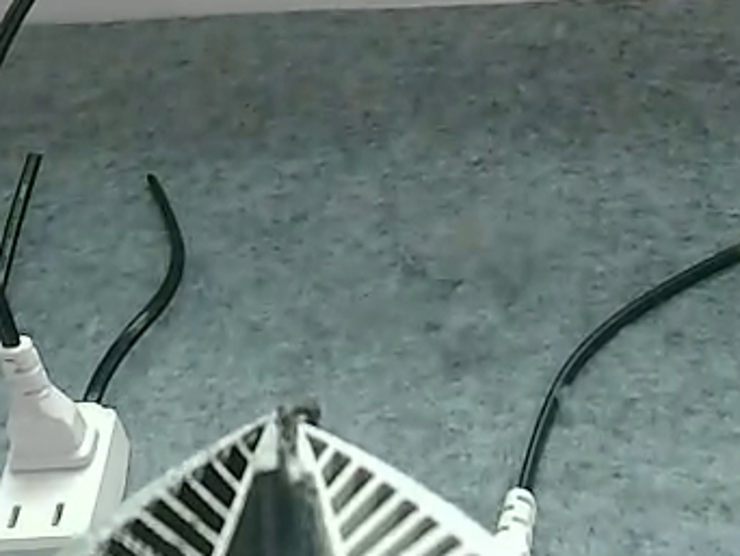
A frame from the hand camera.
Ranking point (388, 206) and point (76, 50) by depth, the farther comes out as point (76, 50).
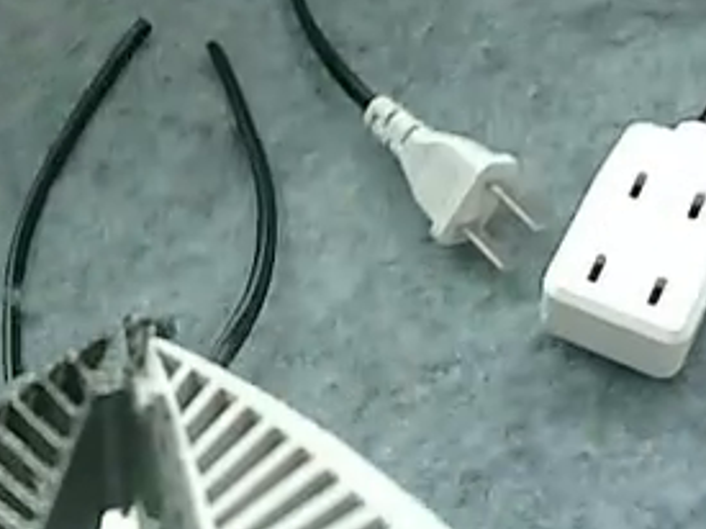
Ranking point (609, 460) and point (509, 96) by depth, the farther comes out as point (509, 96).
